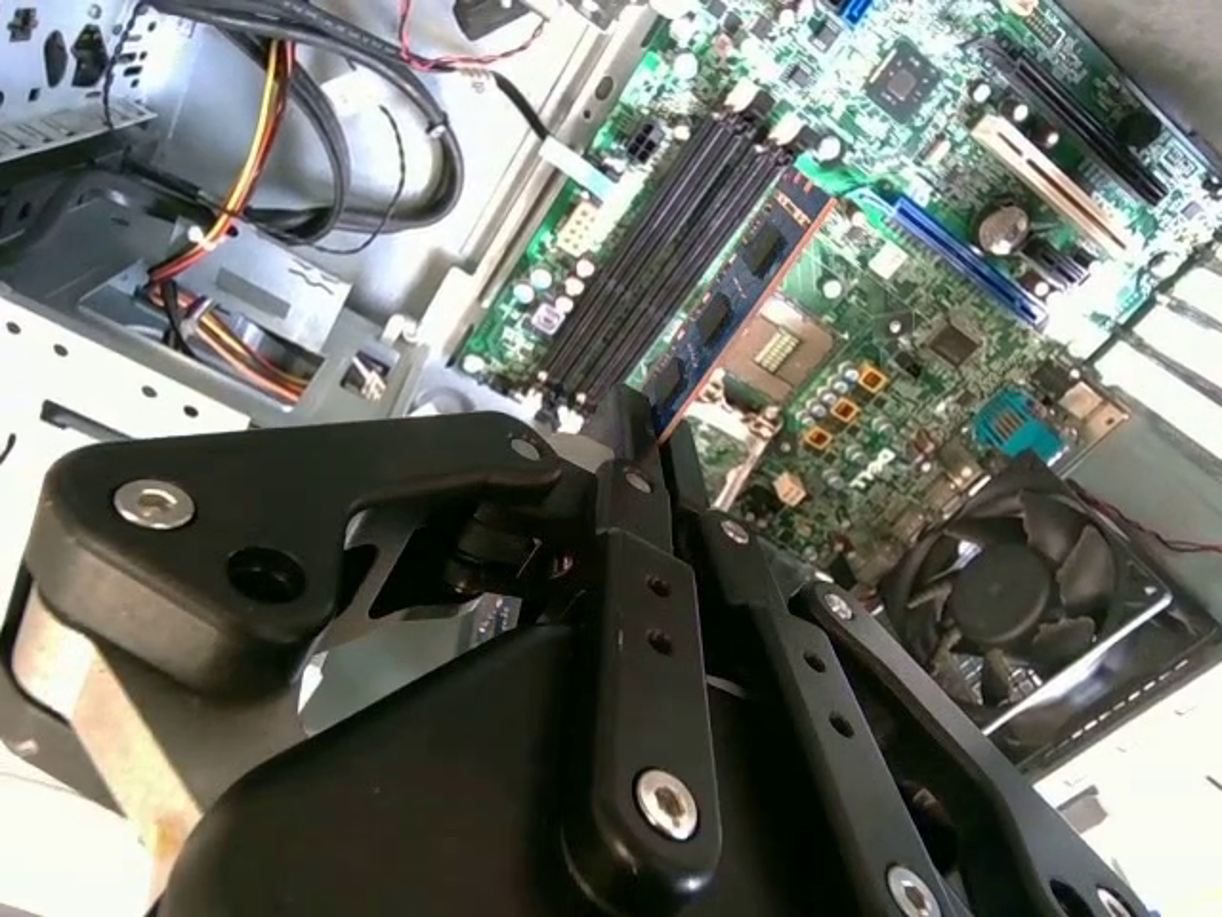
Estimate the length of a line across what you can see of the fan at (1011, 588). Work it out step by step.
True size ≈ 9.2 cm
Edges: (947, 521), (1109, 691)
Apparent size = √((1109 − 947)² + (691 − 521)²) = 235 px
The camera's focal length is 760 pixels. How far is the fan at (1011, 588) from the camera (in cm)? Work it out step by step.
Distance from the camera = focal length × true size / apparent size = 760 × 9.2 / 235 = 29.8 cm
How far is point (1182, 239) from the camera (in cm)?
32.2
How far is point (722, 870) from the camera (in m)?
0.065
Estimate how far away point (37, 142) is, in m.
0.222
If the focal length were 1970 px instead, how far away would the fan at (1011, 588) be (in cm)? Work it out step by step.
Distance from the camera = focal length × true size / apparent size = 1970 × 9.2 / 235 = 77.1 cm
